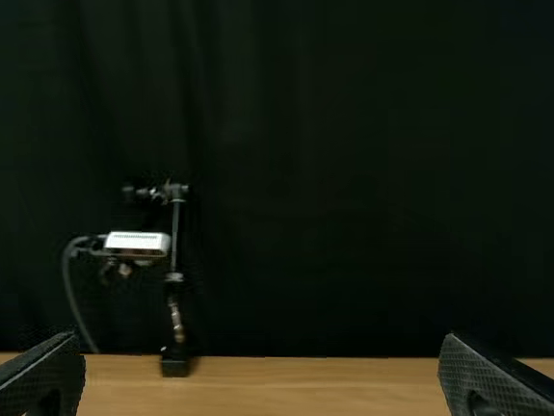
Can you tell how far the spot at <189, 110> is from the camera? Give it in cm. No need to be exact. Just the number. 60
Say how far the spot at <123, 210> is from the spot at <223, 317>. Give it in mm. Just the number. 278
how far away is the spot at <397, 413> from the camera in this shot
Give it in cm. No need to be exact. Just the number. 53
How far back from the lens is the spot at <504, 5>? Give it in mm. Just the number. 542
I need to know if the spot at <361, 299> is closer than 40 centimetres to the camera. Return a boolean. False
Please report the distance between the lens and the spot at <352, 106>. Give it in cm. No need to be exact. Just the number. 59
